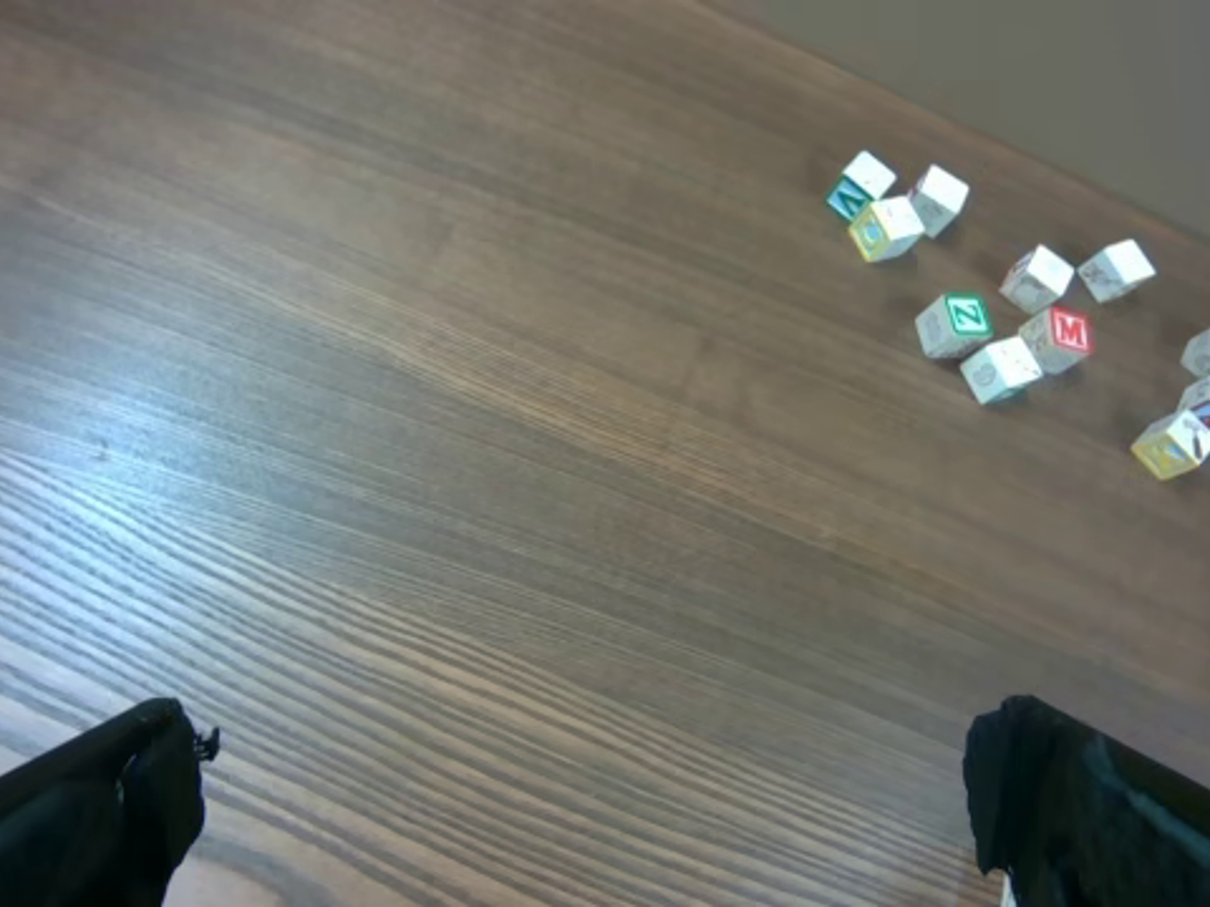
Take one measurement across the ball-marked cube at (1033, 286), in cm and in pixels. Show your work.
Physical size ≈ 4.3 cm
Edge pixels: (1019, 306), (1058, 254)
Size in the image = √((1058 - 1019)² + (306 - 254)²) = 65 px
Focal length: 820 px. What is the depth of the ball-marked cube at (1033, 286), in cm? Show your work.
Depth = focal length · physical size / size in the image = 820 · 4.3 / 65 = 54.2 cm
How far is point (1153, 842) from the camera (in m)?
0.069
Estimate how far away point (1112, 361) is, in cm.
57.5
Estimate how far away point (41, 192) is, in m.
0.434
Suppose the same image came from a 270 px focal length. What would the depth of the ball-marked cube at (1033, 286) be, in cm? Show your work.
Depth = focal length · physical size / size in the image = 270 · 4.3 / 65 = 17.9 cm
